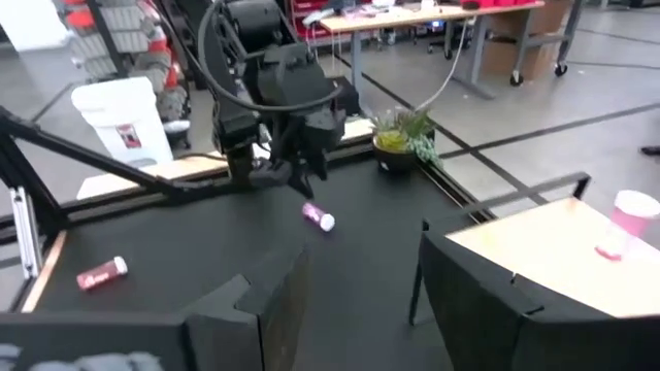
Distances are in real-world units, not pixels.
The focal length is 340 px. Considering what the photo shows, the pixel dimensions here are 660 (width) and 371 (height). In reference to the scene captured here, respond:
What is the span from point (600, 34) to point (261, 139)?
214.32 inches

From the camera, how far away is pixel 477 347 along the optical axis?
7.2cm

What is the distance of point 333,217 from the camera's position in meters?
0.60

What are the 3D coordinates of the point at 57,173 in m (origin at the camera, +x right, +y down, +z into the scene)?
(-2.009, -0.103, 2.418)

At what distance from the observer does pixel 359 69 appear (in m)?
2.90

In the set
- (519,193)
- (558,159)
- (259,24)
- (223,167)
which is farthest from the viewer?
(558,159)

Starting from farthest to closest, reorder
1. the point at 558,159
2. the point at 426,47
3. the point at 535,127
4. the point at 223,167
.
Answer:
the point at 426,47
the point at 535,127
the point at 558,159
the point at 223,167

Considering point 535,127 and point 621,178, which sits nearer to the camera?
point 621,178

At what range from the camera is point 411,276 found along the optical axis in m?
0.49

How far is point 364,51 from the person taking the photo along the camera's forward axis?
15.012ft

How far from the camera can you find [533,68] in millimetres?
3197

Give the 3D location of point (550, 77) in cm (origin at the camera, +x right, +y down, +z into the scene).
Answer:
(220.9, -110.9, 332.8)

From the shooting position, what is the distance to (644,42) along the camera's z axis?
3888mm

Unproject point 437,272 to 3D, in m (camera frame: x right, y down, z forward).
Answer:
(0.029, 0.023, 0.090)

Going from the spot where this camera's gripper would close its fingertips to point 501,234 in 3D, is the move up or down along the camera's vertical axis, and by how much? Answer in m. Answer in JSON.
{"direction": "down", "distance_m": 0.030}

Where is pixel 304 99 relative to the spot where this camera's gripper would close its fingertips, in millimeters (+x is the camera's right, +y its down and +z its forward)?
(-40, -116, 259)

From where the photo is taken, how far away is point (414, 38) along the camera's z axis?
15.694ft

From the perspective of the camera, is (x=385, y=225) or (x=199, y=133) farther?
(x=199, y=133)

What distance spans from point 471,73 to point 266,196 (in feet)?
10.48

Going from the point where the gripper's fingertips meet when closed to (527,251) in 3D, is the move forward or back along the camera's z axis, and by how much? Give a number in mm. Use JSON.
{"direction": "forward", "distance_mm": 215}

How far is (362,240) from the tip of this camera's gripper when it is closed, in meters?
0.45

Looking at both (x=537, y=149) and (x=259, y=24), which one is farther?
(x=537, y=149)

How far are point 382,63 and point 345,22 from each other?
172.1cm

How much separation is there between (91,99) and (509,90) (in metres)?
3.40

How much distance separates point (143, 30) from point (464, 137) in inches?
94.33

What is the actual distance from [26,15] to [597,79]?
6.47 metres

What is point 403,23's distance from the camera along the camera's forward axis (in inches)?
95.62
